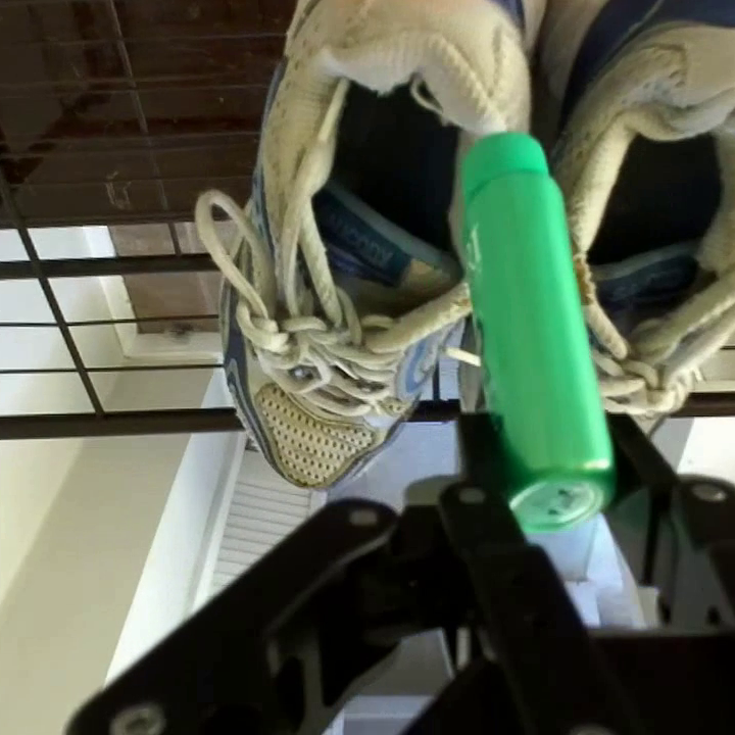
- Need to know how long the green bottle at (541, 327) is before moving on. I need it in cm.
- about 9.6 centimetres
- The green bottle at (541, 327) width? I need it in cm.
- about 2.3 centimetres
